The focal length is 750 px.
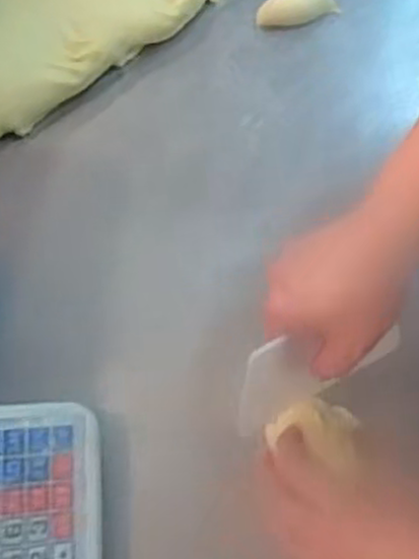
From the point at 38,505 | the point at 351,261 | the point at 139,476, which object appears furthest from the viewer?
the point at 139,476

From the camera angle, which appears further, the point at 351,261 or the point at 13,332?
the point at 13,332

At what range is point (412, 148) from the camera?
0.386m

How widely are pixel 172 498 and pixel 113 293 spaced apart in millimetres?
164

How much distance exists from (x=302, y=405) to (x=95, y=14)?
1.149 feet

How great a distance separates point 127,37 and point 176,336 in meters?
0.248

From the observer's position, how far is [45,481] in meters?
0.517

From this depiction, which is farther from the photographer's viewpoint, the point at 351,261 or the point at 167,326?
the point at 167,326

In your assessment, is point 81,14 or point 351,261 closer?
point 351,261

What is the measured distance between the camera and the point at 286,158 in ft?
2.010

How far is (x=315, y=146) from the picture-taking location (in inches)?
24.06

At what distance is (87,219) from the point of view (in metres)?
0.608

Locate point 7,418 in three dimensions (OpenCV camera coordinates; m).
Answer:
(-0.130, 0.089, 0.512)

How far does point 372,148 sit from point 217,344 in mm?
205

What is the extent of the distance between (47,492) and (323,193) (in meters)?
0.302

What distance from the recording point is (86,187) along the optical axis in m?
0.611

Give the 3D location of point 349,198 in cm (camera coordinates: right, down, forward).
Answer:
(11.5, -6.7, 60.5)

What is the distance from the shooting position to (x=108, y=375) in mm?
600

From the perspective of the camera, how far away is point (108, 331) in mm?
605

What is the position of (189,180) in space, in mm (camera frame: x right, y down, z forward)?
(-16, -82, 614)

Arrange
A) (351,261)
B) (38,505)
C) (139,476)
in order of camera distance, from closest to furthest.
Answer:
(351,261) < (38,505) < (139,476)

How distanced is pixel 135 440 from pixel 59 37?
324mm

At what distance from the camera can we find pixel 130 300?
61.0 centimetres
